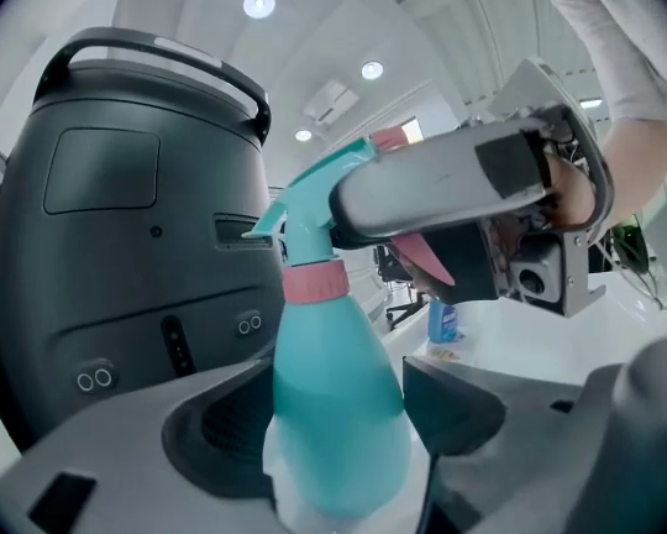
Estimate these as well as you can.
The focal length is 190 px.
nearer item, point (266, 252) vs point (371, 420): Point (371, 420)
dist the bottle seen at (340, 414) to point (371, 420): 0.6 inches
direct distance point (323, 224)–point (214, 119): 15.3 inches
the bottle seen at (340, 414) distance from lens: 2.5 inches
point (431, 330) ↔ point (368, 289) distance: 20.2 inches
